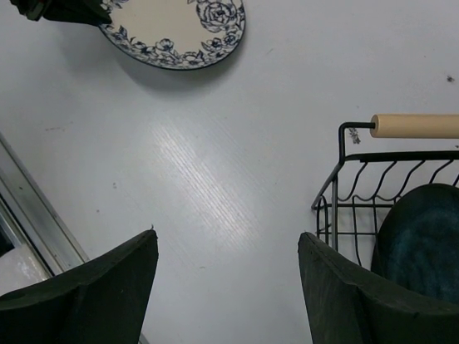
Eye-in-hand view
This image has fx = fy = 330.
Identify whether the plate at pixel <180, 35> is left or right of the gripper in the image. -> left
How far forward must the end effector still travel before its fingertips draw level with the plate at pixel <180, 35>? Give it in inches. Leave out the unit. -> 15.6
